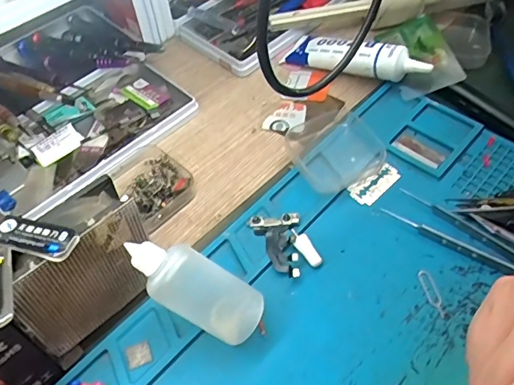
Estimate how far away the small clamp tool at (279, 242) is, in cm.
33.1
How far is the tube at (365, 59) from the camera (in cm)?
44.0
